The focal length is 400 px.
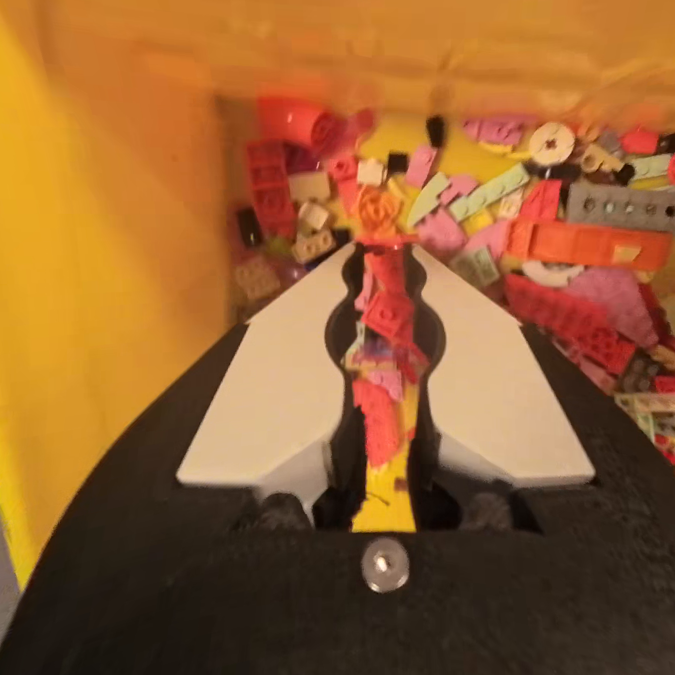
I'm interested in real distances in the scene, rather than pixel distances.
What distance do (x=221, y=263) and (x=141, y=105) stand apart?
0.230 feet

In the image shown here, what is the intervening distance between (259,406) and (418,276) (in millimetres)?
65

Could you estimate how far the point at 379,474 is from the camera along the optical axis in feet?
0.715

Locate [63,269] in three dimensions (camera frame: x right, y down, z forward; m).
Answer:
(-0.065, -0.017, 0.105)

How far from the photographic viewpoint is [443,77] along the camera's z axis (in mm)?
102

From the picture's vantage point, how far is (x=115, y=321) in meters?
0.125

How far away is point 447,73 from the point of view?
3.84 inches

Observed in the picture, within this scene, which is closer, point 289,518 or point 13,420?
point 289,518

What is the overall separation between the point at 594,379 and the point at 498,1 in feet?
0.557

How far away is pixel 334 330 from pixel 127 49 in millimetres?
93

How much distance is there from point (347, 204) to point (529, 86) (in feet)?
0.261

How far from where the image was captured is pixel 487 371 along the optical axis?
81 mm

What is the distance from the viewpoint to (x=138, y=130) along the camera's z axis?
0.385 feet

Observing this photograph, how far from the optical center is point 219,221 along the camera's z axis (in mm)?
169

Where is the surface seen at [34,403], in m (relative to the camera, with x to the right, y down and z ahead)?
(-0.069, 0.014, 0.106)

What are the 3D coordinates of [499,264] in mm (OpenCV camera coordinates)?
(71, -32, 164)

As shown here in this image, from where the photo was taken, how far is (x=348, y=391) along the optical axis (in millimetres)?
80

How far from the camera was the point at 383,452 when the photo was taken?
0.203m

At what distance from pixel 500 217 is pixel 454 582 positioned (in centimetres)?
14.0
